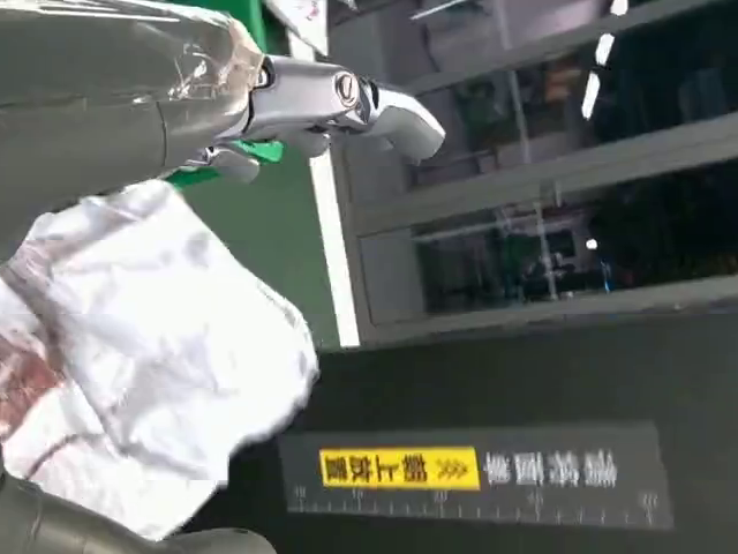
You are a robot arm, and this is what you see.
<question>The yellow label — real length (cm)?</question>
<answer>9.1</answer>
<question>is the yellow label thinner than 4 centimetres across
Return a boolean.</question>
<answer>true</answer>
